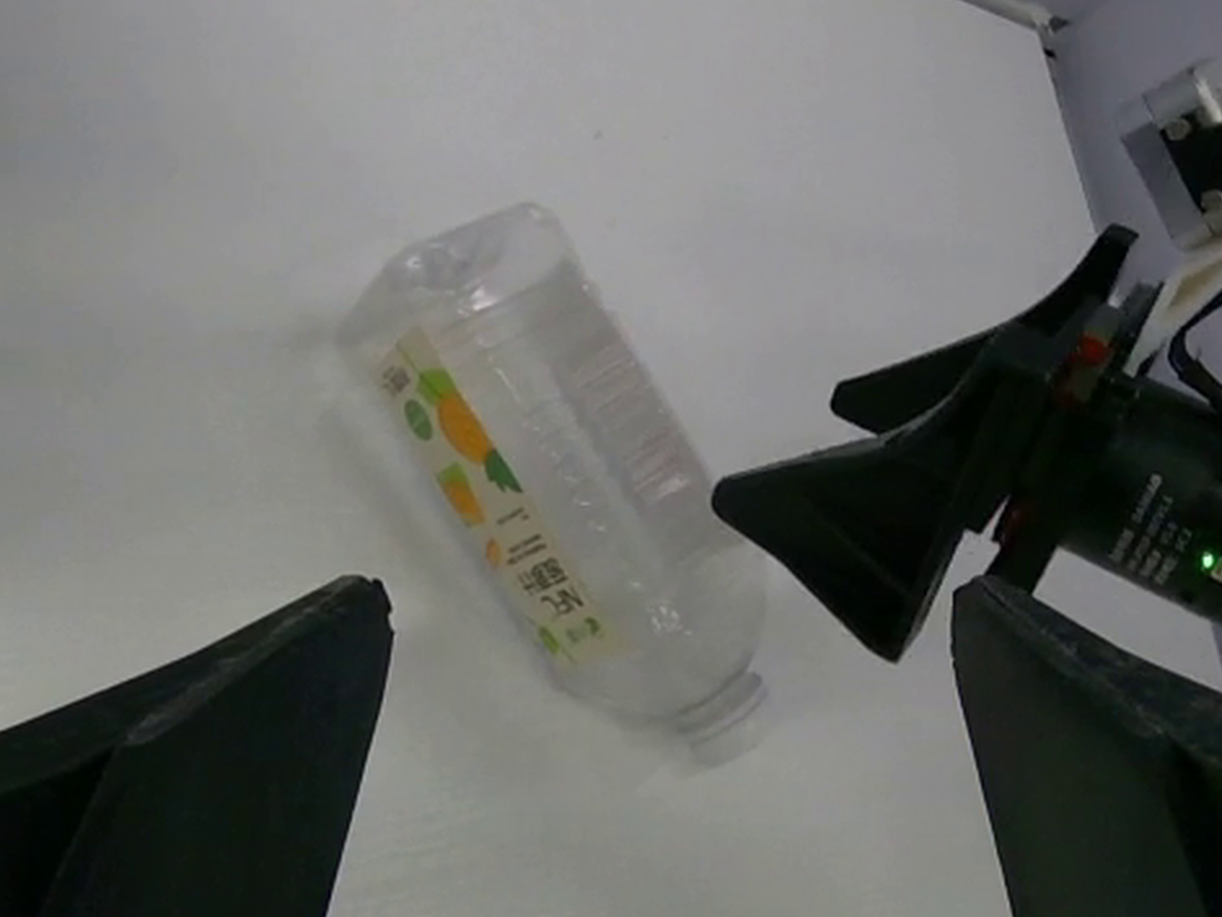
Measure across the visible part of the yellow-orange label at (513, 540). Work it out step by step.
Actual size ≈ 13.4 cm
Opposite edges: (393, 351), (589, 659)
Apparent size = √((589 − 393)² + (659 − 351)²) = 365 px
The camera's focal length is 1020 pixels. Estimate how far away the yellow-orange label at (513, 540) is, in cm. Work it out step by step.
Depth = focal length × actual size / apparent size = 1020 × 13.4 / 365 = 37.4 cm
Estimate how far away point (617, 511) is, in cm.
36.5
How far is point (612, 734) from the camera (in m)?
0.423
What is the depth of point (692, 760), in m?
0.442
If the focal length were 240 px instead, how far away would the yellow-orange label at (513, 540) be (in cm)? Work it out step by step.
Depth = focal length × actual size / apparent size = 240 × 13.4 / 365 = 8.8 cm
